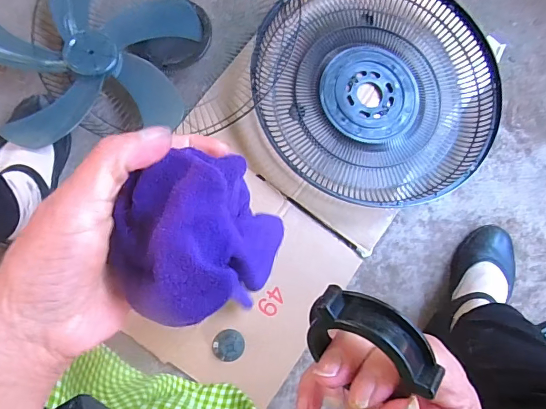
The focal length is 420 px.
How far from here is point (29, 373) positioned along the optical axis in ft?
0.617

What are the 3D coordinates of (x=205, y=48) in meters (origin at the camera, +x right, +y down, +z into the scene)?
(-0.108, -0.248, 0.664)

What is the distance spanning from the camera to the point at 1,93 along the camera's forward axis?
25.28 inches

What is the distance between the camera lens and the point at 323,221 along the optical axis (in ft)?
2.203

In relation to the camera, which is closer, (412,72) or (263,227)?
(263,227)

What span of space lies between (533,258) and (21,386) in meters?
0.767

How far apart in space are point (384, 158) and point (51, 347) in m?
0.600

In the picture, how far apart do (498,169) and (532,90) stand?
0.171m

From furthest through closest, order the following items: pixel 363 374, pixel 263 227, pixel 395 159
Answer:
pixel 395 159 → pixel 263 227 → pixel 363 374

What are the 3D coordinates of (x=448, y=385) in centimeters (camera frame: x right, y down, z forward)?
(7.3, 7.5, 17.2)

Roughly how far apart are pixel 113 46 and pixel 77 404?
558mm

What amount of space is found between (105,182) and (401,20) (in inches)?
28.35

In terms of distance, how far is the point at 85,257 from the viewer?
0.589 ft

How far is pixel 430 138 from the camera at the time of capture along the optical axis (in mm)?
718

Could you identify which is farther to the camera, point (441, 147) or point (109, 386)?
point (441, 147)

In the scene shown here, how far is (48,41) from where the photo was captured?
65.5 centimetres

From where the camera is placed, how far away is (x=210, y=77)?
2.263 ft

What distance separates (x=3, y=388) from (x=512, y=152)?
2.670 feet

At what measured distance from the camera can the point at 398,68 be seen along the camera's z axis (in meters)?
0.725

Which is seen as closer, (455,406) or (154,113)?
(455,406)

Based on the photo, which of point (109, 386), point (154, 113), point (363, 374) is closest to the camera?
point (363, 374)

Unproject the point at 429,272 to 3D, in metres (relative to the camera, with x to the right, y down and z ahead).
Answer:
(0.262, 0.113, 0.694)

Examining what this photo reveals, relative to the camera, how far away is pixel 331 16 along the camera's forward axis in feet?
2.383
